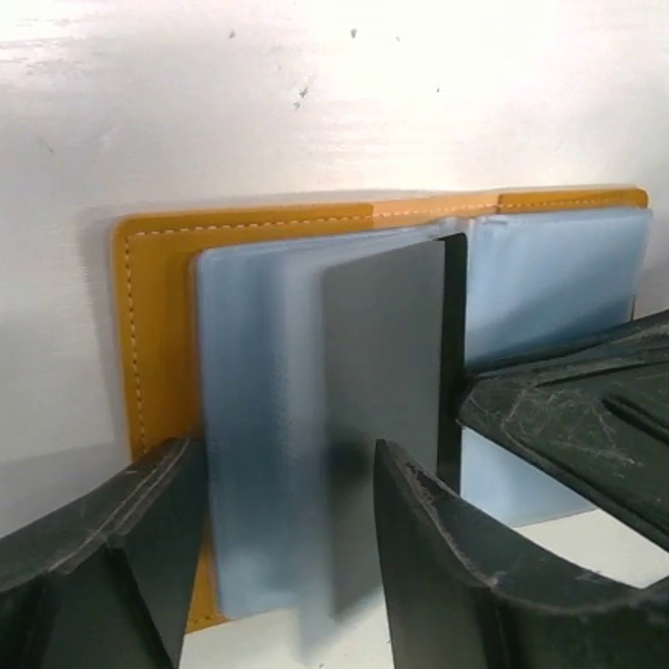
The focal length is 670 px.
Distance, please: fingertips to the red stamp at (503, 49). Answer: I can't see the red stamp here.
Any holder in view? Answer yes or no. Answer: Yes.
